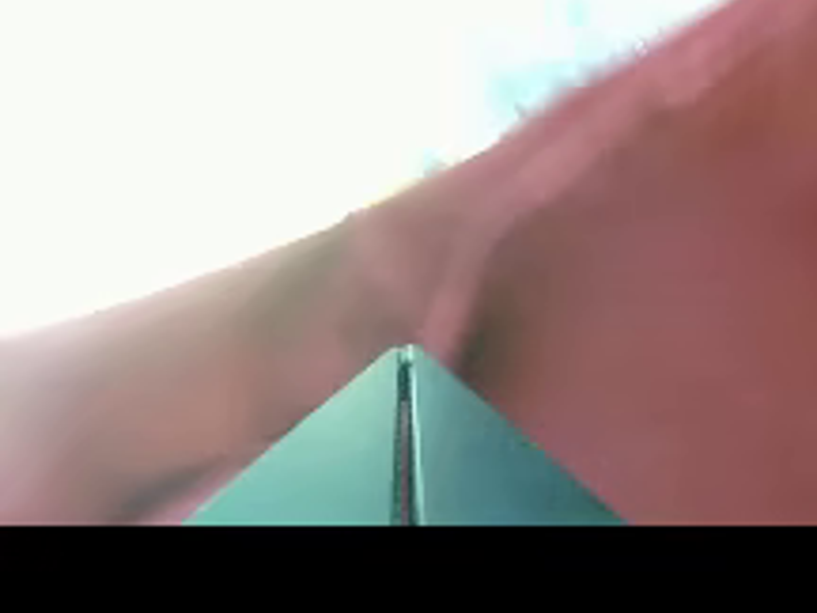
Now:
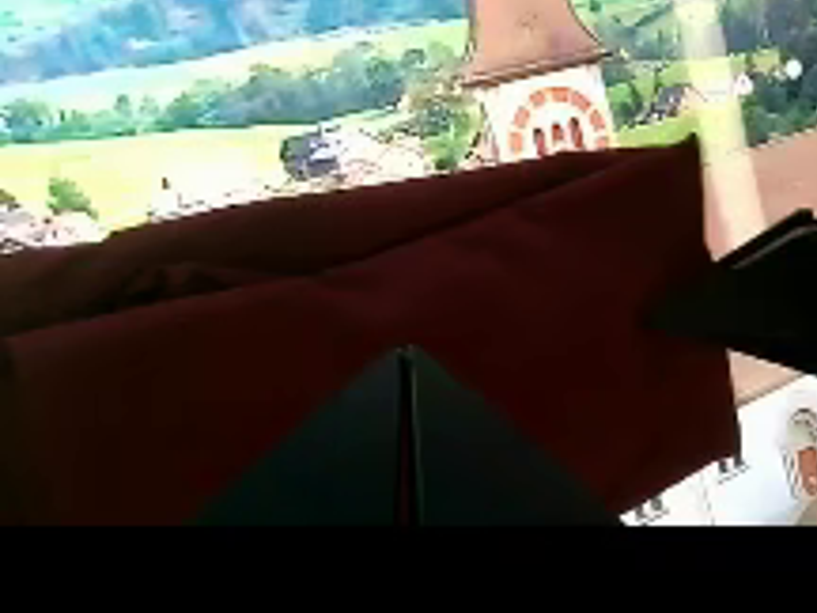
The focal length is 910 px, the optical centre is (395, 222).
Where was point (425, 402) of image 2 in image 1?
on the gripper
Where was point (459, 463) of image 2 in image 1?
on the gripper
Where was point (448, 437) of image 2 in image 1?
on the gripper
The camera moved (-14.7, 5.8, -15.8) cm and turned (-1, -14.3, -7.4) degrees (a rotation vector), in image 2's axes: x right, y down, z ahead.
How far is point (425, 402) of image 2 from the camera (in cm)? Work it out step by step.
Match in image 1: it moves with the camera, so can't triangulate
Estimated depth: about 14.3 cm
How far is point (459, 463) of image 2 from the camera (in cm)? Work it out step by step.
Match in image 1: it moves with the camera, so can't triangulate
Estimated depth: about 12.6 cm
